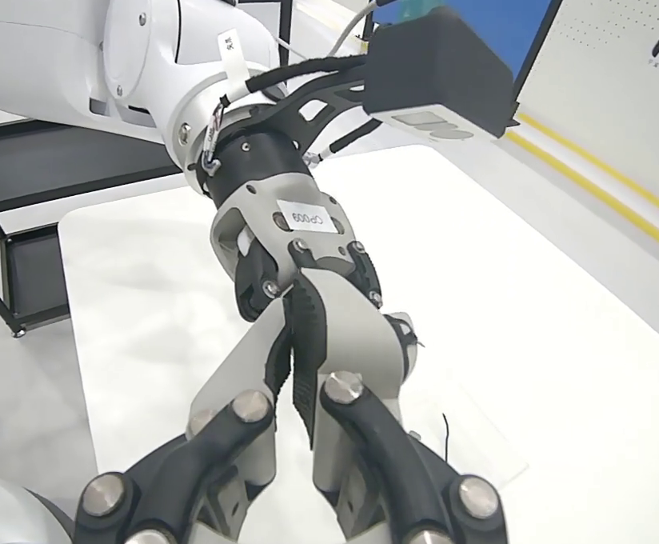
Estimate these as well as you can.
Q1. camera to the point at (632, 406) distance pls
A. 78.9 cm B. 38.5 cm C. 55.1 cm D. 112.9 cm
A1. B

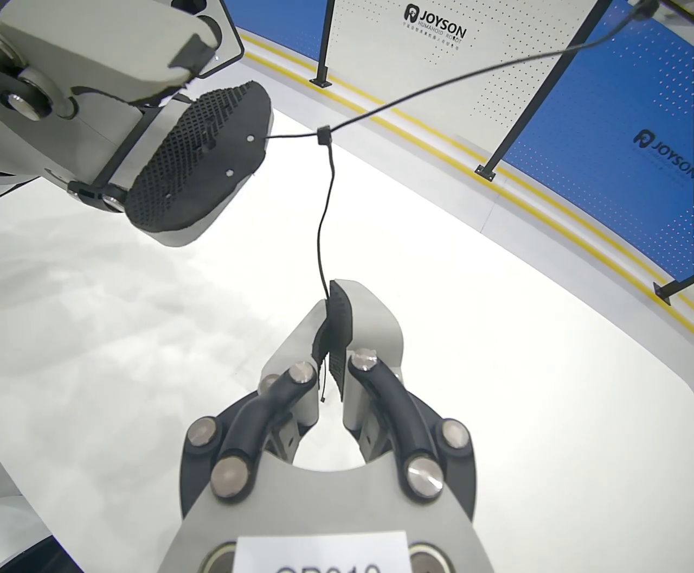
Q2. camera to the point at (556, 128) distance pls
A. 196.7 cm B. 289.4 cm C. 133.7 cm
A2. C

